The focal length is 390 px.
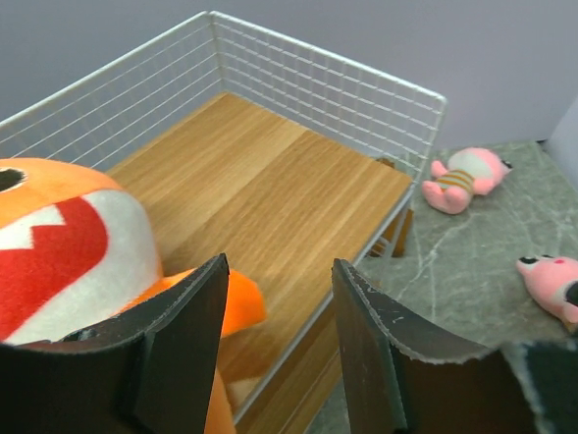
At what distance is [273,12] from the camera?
59.9 cm

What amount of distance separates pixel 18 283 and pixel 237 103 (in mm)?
249

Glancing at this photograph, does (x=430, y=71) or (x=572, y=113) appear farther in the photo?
(x=572, y=113)

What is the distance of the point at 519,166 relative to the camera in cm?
86.1

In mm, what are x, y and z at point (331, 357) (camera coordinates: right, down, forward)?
(40, 133, 361)

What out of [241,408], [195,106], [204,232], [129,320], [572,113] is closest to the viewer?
[129,320]

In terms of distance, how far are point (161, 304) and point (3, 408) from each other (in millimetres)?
53

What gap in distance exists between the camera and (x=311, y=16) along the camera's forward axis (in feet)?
2.01

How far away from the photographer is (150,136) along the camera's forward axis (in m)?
0.32

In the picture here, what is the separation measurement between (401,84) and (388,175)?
0.07 m

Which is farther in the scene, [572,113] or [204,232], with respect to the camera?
[572,113]

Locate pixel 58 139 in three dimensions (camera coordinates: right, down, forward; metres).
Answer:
(-0.154, -0.051, 0.257)

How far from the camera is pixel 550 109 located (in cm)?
85.0

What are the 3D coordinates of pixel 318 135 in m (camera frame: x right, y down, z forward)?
(0.024, -0.066, 0.311)

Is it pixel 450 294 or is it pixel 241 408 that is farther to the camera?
pixel 450 294

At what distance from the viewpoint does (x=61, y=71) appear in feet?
2.04

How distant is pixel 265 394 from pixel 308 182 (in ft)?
0.65

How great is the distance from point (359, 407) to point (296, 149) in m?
0.23

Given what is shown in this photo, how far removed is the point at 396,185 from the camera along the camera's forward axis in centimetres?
27.6

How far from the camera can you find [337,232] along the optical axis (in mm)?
251

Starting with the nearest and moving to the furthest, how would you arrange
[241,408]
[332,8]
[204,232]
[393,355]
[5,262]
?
[393,355], [5,262], [241,408], [204,232], [332,8]

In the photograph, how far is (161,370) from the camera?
0.258 ft

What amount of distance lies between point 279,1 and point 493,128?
1.887ft
